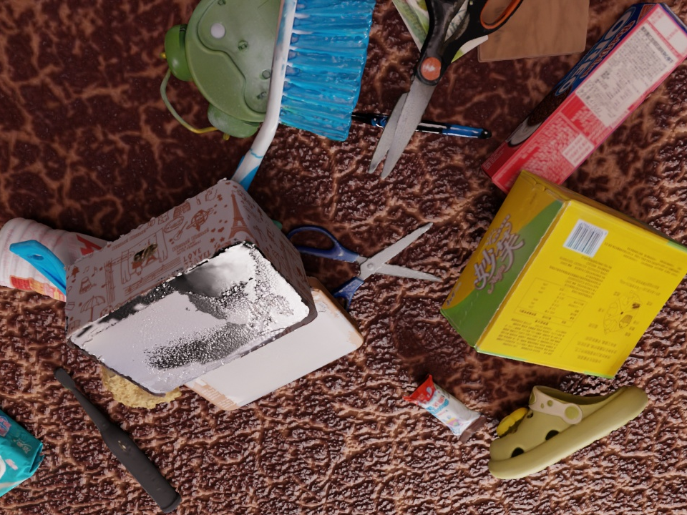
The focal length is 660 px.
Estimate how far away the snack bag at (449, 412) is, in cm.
74.1
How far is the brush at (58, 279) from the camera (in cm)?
62.8
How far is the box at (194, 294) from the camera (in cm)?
61.3
